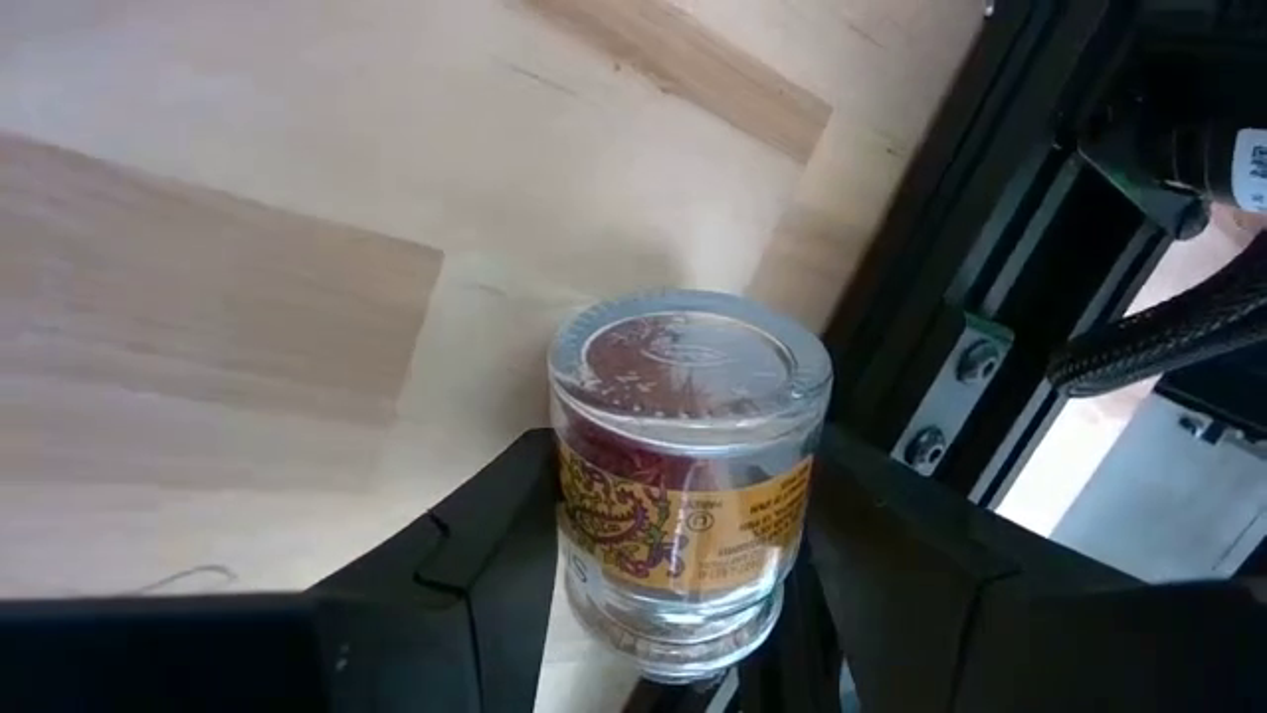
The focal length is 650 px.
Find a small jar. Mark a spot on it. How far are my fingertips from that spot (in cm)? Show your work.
Where the fingertips would meet: at (693, 462), depth ≈ 10.9 cm
Small jar: at (687, 373), depth ≈ 9.0 cm
Ahead = object depth - fingertip depth = 9.0 - 10.9 = -1.9 cm
Right of the fingertips ≈ -0.3 cm
Down from the fingertips ≈ -1.6 cm
Straight-line distance = sqrt(ahead^2 + right^2 + down^2) = sqrt((-1.9)^2 + (-0.3)^2 + (-1.6)^2) = 2.5 cm
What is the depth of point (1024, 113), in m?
0.11
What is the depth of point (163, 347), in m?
0.08
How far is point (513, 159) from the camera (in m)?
0.09
